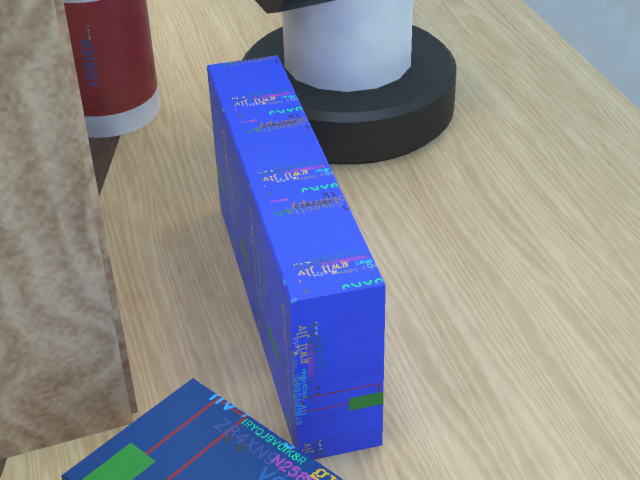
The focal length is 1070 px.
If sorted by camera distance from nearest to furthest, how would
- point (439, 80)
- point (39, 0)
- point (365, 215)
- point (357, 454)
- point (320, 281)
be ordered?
point (39, 0) → point (320, 281) → point (357, 454) → point (365, 215) → point (439, 80)

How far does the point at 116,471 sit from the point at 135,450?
12 mm

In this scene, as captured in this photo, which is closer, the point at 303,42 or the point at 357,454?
the point at 357,454

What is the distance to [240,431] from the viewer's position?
0.42m

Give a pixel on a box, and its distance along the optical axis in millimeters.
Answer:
(299, 260), 408 millimeters

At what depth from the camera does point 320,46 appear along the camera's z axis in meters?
0.60

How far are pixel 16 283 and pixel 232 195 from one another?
0.14 m

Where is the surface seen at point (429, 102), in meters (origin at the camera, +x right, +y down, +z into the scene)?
(0.063, -0.079, 0.613)

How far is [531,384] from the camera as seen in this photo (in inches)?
18.82

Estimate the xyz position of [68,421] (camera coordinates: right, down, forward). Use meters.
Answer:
(-0.106, 0.076, 0.451)

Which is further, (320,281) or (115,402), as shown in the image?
(115,402)

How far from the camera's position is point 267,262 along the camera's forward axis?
1.422 feet

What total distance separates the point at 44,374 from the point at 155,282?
0.12 metres

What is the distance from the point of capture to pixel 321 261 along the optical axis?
1.336 feet

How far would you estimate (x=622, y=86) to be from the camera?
80.8 cm

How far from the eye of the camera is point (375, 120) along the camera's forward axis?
600 mm

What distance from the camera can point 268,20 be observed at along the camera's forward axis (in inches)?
30.36

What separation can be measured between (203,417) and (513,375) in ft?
0.48
